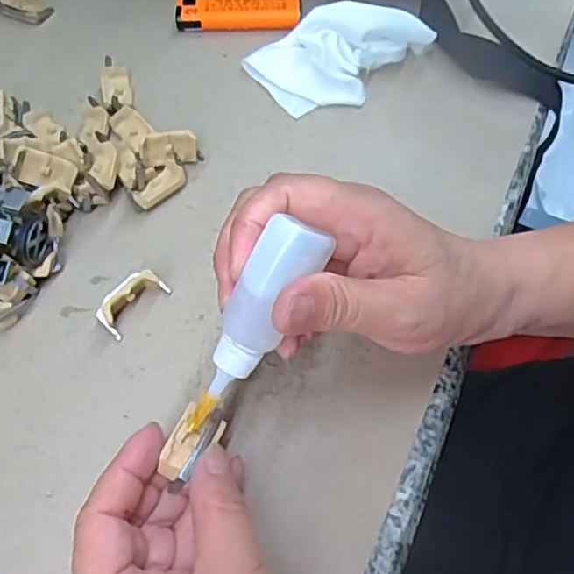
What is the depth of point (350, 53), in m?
0.367
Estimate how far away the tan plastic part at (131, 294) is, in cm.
31.8
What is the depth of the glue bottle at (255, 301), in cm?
23.9
